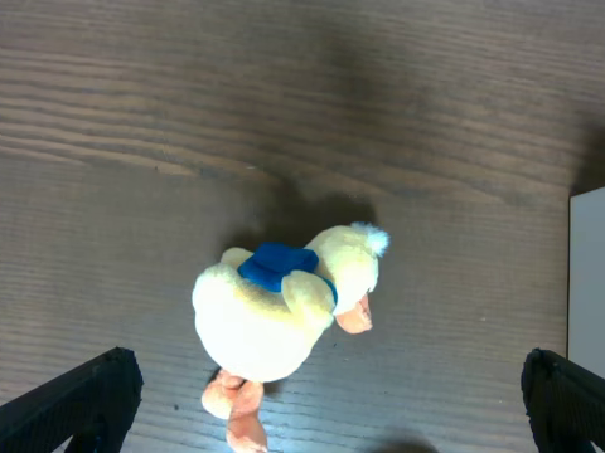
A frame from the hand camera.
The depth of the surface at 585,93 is 29.9 cm.
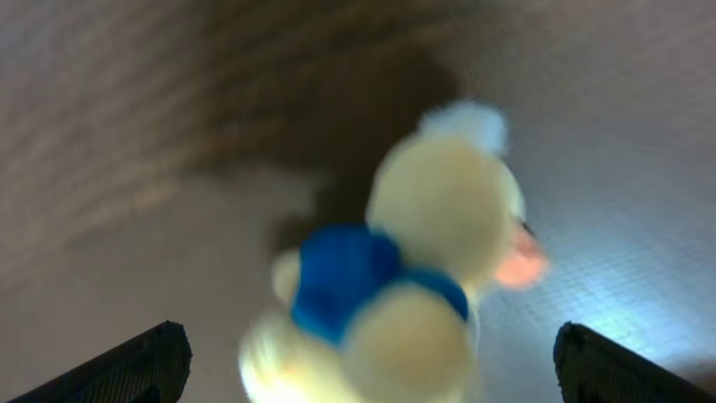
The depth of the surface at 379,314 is 9.2 cm.
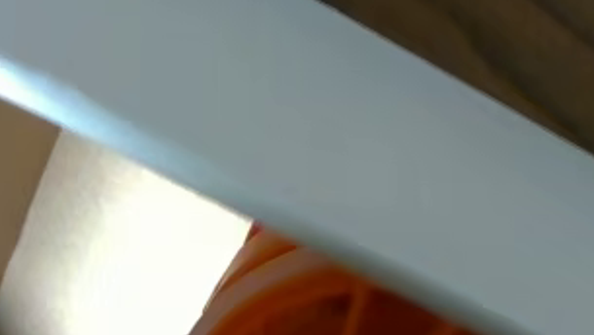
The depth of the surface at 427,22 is 13.7 cm.
